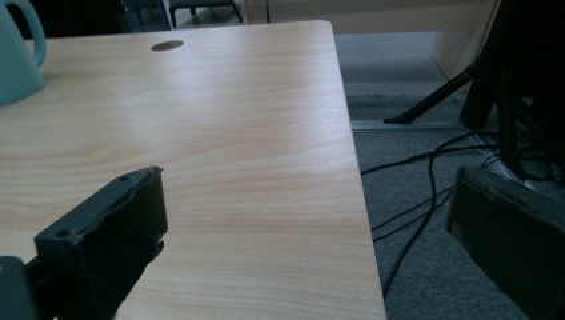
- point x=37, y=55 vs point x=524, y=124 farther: point x=524, y=124
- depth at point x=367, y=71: 1865 millimeters
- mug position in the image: x=19, y=55
